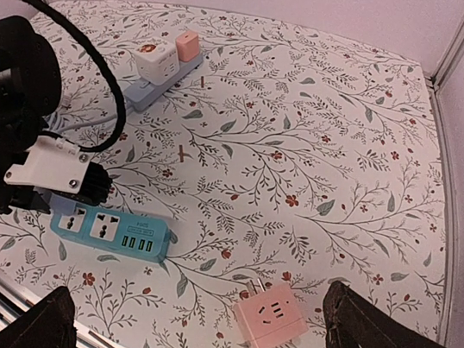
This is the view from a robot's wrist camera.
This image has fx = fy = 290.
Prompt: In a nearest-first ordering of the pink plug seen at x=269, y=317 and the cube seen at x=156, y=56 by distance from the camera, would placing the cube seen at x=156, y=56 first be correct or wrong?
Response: wrong

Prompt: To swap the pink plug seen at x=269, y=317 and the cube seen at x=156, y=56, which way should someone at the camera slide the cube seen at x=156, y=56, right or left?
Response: right

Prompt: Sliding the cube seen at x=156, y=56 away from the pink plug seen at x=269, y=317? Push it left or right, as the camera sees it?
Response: left

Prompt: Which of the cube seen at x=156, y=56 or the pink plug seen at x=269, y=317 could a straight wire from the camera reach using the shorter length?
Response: the pink plug

